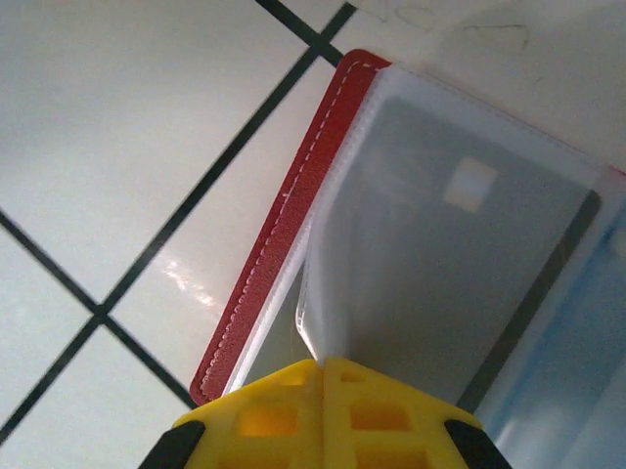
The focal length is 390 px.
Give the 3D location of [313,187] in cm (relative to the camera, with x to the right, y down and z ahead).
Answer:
(0.0, -1.4, 10.4)

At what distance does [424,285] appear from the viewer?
0.333 ft

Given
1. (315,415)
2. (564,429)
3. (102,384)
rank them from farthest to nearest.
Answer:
(102,384)
(564,429)
(315,415)

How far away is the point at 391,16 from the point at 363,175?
42 millimetres

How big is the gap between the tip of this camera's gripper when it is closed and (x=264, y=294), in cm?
2.8

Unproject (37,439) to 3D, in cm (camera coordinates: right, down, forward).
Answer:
(-8.6, 6.3, 12.0)

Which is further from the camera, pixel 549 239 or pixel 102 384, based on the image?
pixel 102 384

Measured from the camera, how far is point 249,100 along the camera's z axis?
105mm

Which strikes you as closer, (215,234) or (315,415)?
(315,415)

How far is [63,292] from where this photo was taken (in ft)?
0.38

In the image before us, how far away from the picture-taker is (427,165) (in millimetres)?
99

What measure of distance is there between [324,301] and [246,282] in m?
0.02

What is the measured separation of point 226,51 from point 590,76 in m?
0.09

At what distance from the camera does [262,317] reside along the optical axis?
10.8 centimetres

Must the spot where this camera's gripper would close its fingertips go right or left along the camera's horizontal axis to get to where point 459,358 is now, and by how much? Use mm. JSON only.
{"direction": "right", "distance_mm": 36}

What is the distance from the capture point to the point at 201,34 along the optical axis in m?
0.11

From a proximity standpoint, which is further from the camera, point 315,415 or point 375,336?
point 375,336

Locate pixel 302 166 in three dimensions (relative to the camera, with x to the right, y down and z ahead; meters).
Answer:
(-0.003, -0.019, 0.104)

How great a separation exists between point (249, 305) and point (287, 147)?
0.04 metres

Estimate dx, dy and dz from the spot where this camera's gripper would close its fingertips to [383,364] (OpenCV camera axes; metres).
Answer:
(0.017, 0.000, 0.012)

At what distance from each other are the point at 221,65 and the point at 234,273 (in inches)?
2.26

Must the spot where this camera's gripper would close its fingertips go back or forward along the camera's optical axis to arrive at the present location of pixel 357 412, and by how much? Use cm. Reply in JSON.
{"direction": "back", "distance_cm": 2.2}

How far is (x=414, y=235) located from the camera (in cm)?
10.2

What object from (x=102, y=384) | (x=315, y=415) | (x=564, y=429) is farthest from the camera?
(x=102, y=384)

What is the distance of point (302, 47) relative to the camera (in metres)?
0.10

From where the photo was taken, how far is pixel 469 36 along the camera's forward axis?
3.81 inches

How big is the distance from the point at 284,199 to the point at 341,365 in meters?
0.05
